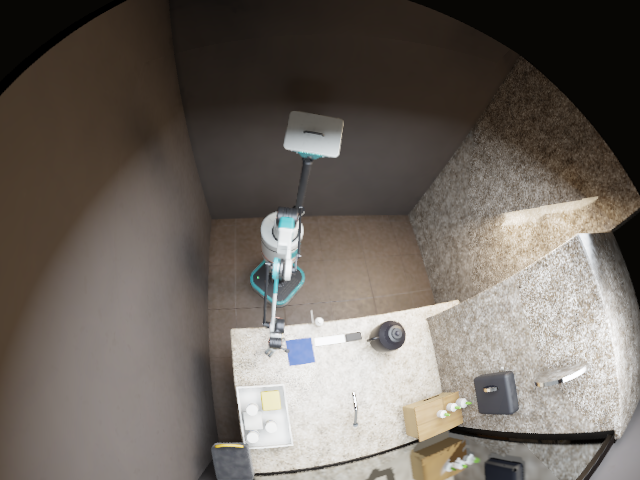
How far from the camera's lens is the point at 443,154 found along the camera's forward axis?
8.164 ft

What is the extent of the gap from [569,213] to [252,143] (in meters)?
2.57

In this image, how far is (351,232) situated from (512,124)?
2202 millimetres

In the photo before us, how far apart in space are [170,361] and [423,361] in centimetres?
176.0

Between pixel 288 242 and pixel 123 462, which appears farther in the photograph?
pixel 288 242

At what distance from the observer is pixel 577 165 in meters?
1.13

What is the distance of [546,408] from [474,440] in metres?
0.56

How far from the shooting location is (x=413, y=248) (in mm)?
3290

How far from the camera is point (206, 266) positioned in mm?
2574

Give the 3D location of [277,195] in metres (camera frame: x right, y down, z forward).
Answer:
(-0.460, -0.481, 2.779)

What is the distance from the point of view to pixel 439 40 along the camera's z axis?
1.35 m

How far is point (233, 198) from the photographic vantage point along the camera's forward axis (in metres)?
2.70

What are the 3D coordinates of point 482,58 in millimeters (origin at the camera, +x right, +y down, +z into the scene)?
(1300, -1451, 1450)

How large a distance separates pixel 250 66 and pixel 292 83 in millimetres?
331

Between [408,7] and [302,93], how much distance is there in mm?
998

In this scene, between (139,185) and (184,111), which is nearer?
(139,185)

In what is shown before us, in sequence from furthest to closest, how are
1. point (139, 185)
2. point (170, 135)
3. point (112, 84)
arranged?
point (170, 135) → point (139, 185) → point (112, 84)

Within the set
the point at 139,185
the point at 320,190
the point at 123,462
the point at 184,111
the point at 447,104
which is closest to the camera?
the point at 123,462

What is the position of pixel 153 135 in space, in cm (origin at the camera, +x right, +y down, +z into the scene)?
(-91.1, -57.2, 115.2)

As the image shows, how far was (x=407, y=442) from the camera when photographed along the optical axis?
4.671 feet

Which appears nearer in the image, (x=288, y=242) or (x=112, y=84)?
(x=112, y=84)

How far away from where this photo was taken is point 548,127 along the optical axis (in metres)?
1.31

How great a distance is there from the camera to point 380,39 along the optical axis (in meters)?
1.37
